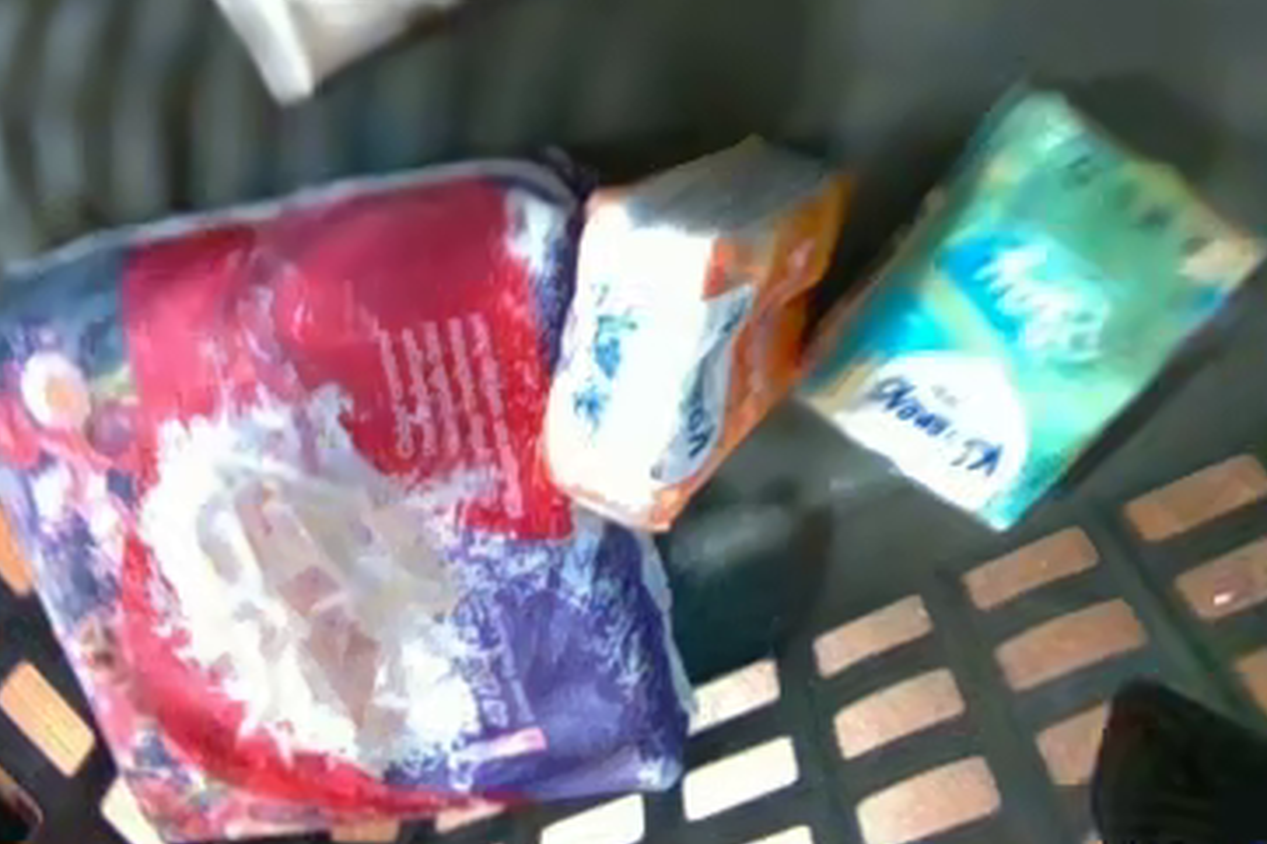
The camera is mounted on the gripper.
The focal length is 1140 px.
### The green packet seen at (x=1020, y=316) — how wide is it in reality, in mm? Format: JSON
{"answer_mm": 50}

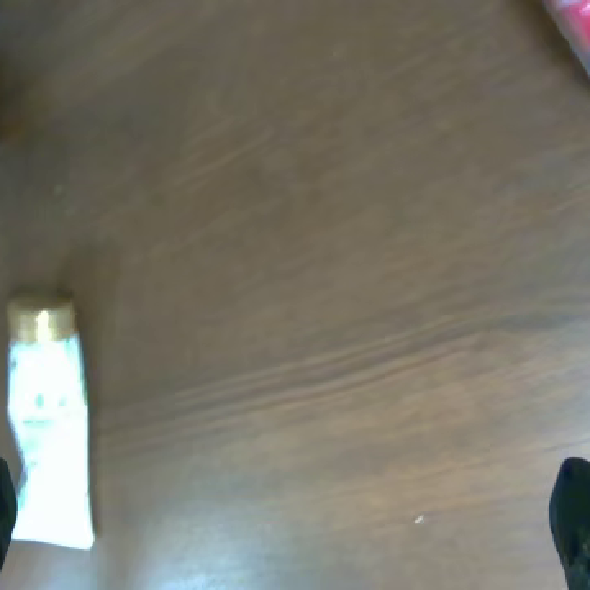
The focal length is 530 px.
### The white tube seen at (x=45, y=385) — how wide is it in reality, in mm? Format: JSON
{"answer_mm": 59}

